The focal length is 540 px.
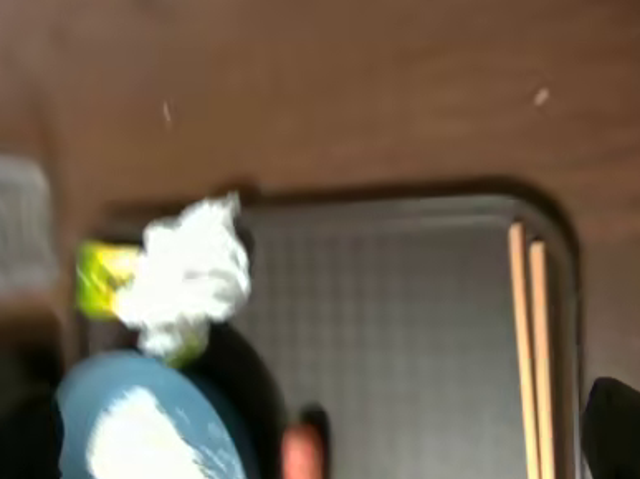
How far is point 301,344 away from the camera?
39.0cm

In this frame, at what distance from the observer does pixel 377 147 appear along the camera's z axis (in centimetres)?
36.7

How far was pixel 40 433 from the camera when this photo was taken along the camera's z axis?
0.088 metres

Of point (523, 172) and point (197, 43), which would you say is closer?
point (523, 172)

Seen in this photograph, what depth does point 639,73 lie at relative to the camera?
30.0cm

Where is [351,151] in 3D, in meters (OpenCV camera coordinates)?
(0.022, -0.062, 0.376)

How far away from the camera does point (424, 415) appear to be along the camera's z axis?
0.353 metres

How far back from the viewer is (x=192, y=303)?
0.400 metres

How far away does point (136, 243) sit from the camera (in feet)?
1.471

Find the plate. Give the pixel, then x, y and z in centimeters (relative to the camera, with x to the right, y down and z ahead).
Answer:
(141, 448), at (-15.1, 17.7, 45.3)

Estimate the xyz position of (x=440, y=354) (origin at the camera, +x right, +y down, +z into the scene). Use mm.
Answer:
(77, 74, 347)

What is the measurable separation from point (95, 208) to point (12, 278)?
9.3 centimetres

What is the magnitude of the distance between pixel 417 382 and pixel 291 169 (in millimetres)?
174

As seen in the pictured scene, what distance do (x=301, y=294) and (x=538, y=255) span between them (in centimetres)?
16.2

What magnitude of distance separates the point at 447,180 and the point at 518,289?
8.1 centimetres

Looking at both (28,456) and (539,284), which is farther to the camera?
(539,284)

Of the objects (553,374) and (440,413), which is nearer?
(553,374)

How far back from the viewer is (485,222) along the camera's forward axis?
13.15 inches
